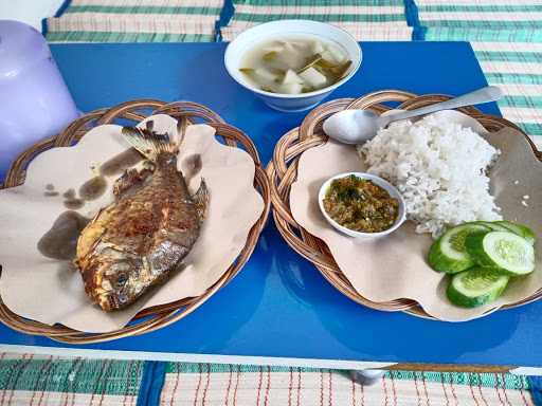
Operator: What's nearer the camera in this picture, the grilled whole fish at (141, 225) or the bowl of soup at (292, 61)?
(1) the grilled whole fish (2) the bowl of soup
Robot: (1)
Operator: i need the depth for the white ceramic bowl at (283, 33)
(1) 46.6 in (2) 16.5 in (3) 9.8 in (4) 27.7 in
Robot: (4)
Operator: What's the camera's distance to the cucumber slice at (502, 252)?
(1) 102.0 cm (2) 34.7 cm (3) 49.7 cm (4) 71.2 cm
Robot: (3)
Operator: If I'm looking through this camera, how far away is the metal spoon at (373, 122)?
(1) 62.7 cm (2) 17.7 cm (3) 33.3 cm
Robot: (1)
